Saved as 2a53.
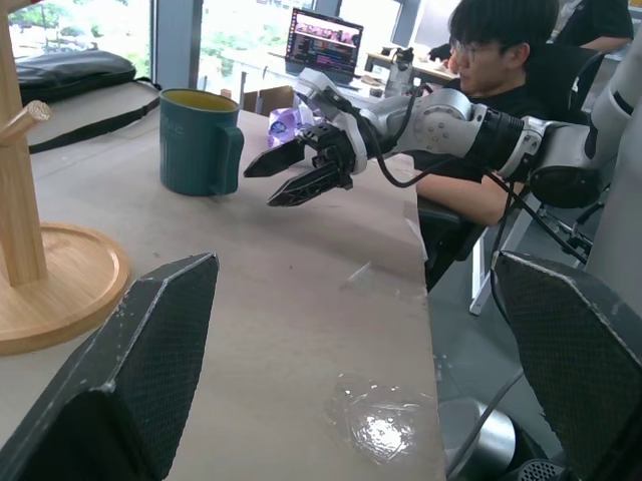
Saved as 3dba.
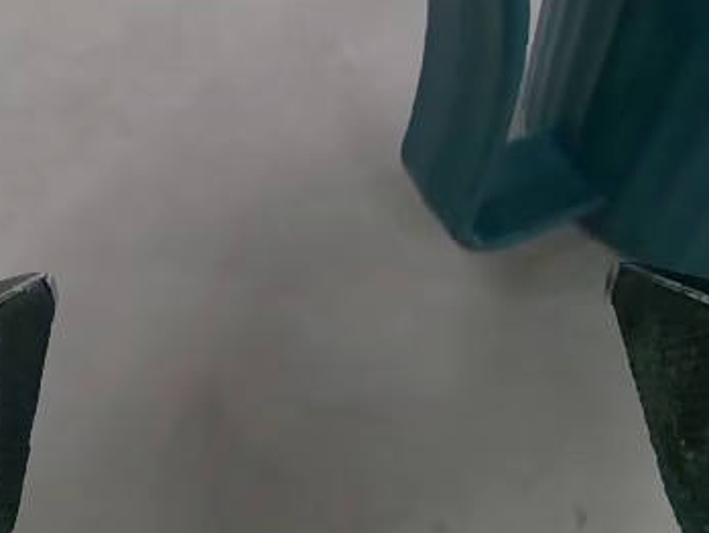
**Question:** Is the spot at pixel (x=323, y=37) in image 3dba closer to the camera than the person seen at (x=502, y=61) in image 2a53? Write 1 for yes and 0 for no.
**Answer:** 1

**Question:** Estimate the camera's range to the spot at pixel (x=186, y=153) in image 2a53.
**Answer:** About 15.5 inches

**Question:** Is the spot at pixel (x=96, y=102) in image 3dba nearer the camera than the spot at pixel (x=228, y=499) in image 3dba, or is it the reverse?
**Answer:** The spot at pixel (x=228, y=499) in image 3dba

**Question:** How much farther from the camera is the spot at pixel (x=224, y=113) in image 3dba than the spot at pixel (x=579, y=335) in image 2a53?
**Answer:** 3.4 inches

